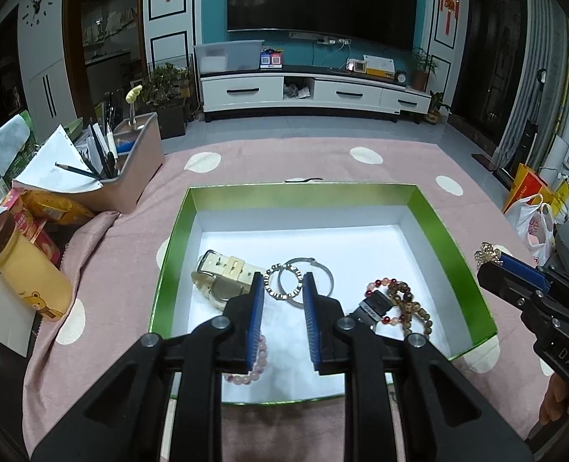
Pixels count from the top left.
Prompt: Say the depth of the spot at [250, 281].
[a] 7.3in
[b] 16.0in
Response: a

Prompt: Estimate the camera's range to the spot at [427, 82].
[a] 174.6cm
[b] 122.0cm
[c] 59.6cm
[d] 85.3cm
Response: a

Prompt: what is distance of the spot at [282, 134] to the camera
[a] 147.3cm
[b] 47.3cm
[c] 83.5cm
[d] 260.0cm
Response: a

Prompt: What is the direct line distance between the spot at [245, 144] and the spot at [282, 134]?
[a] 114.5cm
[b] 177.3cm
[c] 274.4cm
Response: a

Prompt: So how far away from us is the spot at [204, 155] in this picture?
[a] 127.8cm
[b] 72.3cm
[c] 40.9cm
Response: c

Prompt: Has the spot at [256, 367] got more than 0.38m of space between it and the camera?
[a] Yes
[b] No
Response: b

